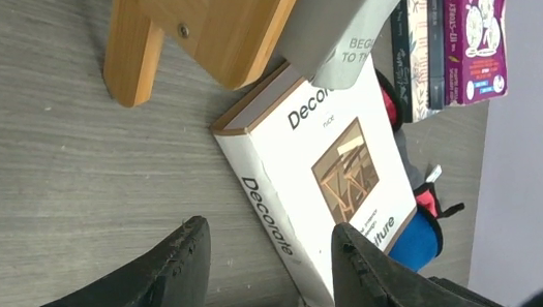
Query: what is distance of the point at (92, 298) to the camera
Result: 3.0 inches.
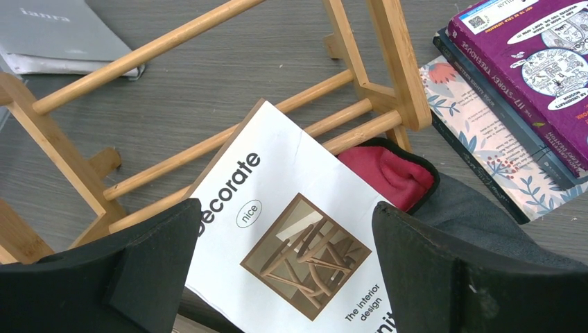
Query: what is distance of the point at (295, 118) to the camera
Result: 15.4 inches.
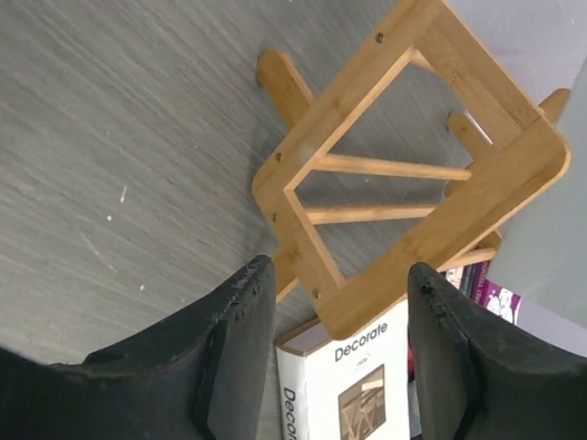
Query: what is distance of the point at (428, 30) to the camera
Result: 11.0 inches.
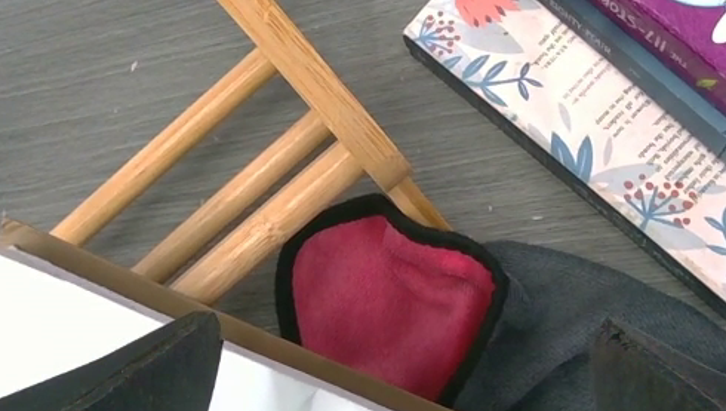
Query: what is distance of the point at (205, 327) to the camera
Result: 5.6 inches.
